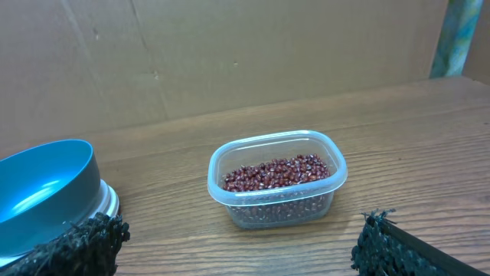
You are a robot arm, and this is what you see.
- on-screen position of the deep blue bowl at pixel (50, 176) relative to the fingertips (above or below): above
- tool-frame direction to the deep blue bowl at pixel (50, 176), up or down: down
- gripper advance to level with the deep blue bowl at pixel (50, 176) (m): 0.239
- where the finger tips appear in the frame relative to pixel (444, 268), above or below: above
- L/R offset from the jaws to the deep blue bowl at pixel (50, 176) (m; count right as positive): -0.293
